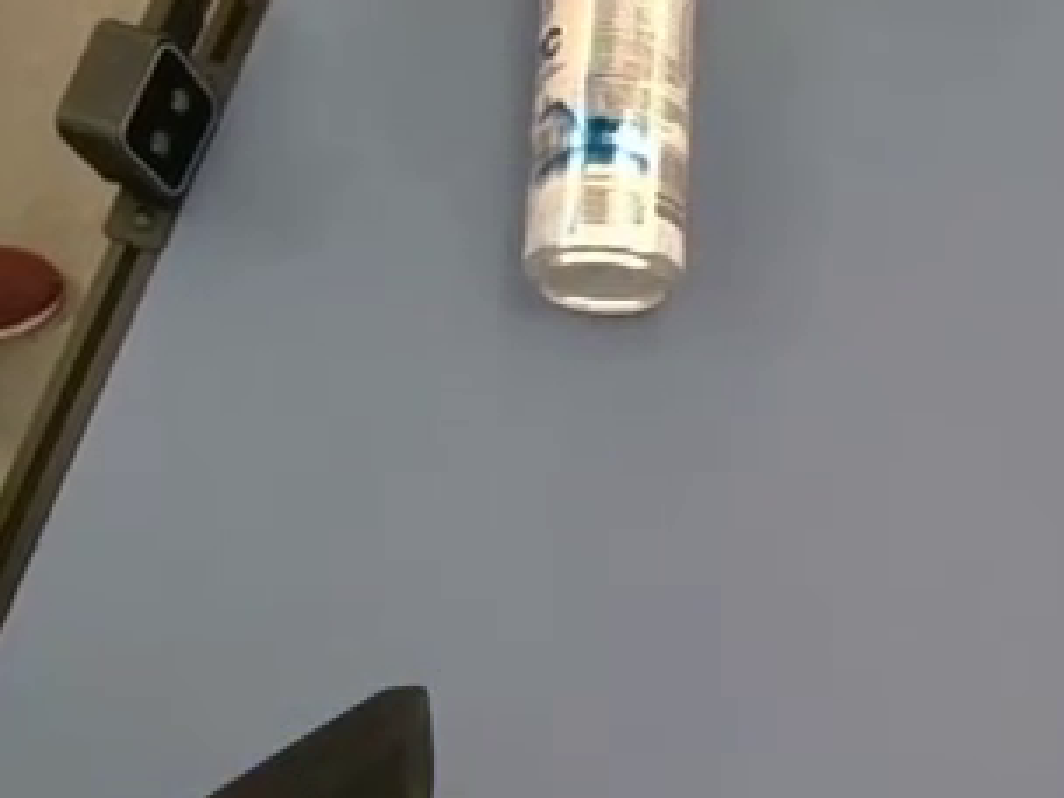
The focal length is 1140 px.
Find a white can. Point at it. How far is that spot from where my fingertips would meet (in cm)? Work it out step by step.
Where the fingertips would meet: at (789, 745), depth: about 10.9 cm
White can: at (607, 204), depth: about 38.0 cm
Forward = object depth - fingertip depth = 38.0 - 10.9 = 27.1 cm
Right of the fingertips: about -3.5 cm
Down from the fingertips: about -13.5 cm
Total distance = sqrt(forward^2 + right^2 + down^2) = sqrt(27.1^2 + (-3.5)^2 + (-13.5)^2) = 30.5 cm
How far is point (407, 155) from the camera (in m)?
0.437
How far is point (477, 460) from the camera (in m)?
0.418
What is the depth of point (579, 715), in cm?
40.3
